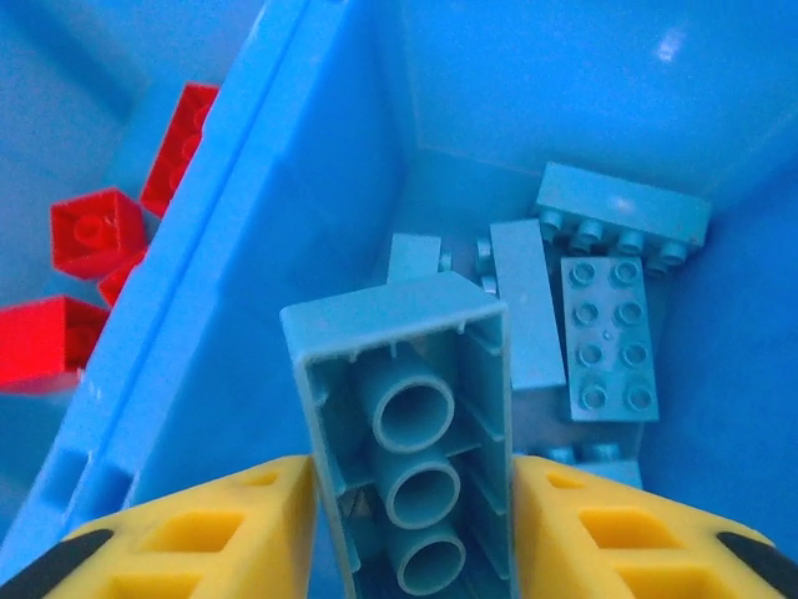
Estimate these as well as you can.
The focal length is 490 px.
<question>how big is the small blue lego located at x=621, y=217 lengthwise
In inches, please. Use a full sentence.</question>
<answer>The longest measurement of the small blue lego located at x=621, y=217 is around 2.5 inches.</answer>
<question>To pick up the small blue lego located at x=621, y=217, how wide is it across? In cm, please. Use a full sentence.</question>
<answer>The estimated width of the small blue lego located at x=621, y=217 is 2.8 centimeters.</answer>
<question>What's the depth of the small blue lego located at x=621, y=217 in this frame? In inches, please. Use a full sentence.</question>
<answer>The estimated depth of the small blue lego located at x=621, y=217 from the camera is 7.2 inches.</answer>
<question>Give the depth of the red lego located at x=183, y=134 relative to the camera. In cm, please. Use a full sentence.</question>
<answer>The red lego located at x=183, y=134 lies at roughly 22.3 centimeters from the camera.</answer>
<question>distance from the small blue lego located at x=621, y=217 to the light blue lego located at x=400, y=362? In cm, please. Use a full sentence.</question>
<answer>Between the small blue lego located at x=621, y=217 and the light blue lego located at x=400, y=362, the distance is 14.0 centimeters.</answer>
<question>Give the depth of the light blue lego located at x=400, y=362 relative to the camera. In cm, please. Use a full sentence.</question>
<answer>The distance between the lens and the light blue lego located at x=400, y=362 is 7.9 centimeters.</answer>
